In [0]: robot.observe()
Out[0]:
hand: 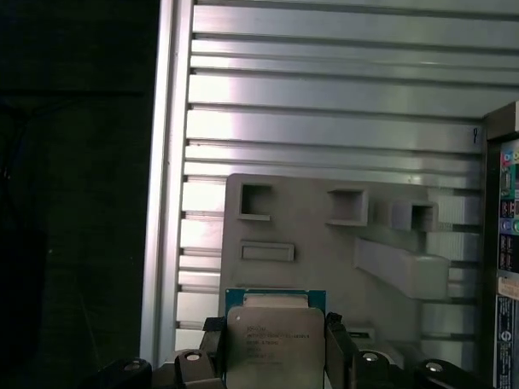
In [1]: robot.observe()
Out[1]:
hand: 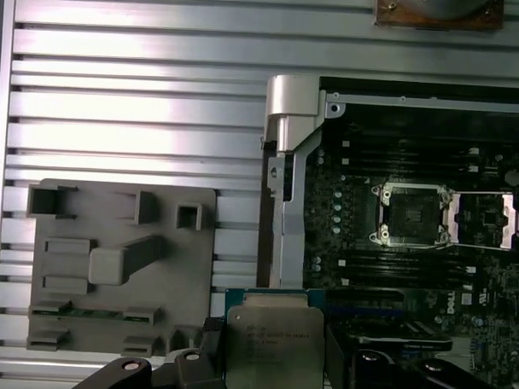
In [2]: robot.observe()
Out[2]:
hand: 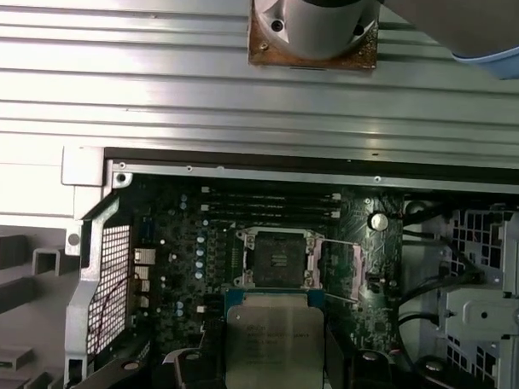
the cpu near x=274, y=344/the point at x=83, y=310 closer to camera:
The cpu near x=274, y=344
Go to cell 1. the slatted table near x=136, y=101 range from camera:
421 millimetres
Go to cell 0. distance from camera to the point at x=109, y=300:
1181 millimetres
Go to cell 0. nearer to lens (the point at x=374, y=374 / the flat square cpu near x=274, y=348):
The point at x=374, y=374
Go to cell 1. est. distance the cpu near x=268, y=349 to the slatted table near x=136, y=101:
366 millimetres
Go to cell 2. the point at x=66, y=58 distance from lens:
421 millimetres
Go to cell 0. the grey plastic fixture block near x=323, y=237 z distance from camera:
363 millimetres
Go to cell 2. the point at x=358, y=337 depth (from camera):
394 millimetres
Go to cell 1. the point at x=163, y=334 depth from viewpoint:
404 millimetres
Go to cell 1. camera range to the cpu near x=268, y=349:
146 millimetres
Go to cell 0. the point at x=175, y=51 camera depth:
376 millimetres
